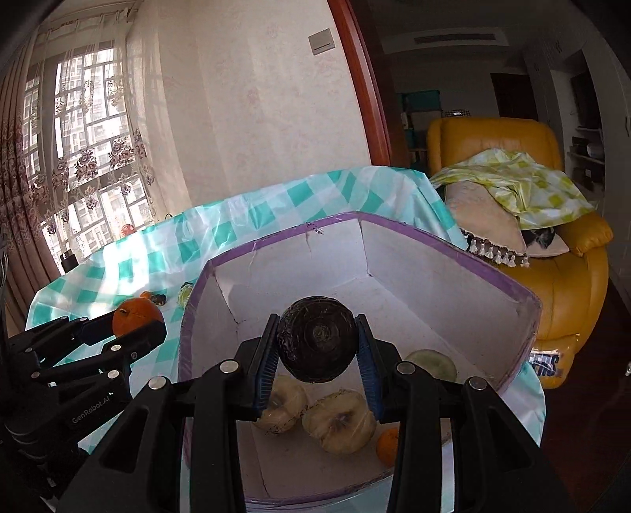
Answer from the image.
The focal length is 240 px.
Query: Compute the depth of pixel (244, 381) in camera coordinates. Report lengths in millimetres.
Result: 72 mm
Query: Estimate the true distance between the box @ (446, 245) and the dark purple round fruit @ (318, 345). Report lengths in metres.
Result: 0.179 m
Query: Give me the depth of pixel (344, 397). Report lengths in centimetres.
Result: 18.8 cm
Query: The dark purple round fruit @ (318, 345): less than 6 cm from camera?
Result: nope
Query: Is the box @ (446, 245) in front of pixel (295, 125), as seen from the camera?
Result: yep
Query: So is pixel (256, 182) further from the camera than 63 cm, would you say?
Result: yep
